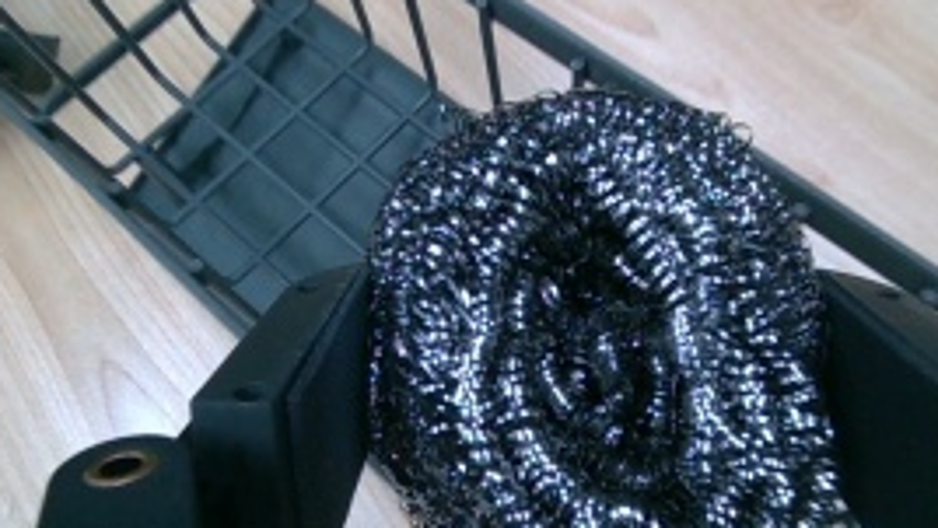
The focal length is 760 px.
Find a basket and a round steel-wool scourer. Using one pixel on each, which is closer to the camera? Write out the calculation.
Basket: pixel (264, 43), depth ~ 23.8 cm
Round steel-wool scourer: pixel (603, 431), depth ~ 8.6 cm
Compare the depths: 8.6 < 23.8
Answer: round steel-wool scourer
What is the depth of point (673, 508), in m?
0.082
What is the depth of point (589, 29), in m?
0.282
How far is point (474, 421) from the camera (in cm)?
8.4
